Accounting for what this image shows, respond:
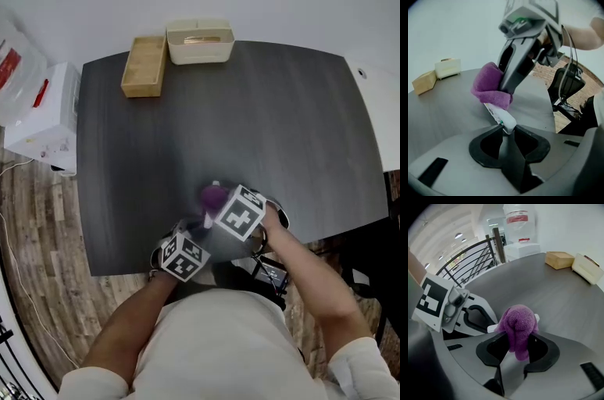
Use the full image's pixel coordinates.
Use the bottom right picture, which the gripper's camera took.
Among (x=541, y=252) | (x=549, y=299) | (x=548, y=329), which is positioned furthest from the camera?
(x=541, y=252)

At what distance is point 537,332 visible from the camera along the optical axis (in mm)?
76

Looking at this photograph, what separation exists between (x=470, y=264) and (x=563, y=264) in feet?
10.53

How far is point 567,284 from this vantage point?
7.01 inches

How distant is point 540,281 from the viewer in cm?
23.1

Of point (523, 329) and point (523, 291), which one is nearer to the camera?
point (523, 329)

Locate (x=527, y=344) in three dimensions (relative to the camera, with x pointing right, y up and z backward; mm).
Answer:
(33, -72, -80)

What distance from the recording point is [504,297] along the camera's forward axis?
0.24 m

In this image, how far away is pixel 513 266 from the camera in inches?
14.12

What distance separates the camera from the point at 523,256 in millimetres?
428

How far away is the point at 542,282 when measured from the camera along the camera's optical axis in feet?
0.73

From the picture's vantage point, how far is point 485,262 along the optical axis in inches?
97.57

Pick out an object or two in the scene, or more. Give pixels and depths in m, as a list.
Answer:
- cloth (517, 320): 0.081 m

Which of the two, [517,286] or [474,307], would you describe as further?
[517,286]

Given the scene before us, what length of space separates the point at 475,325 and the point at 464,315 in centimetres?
3.7

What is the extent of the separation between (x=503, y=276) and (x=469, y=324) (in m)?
0.28

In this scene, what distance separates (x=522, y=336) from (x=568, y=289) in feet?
0.96

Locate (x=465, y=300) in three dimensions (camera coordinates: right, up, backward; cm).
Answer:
(-9.4, 0.4, -12.4)
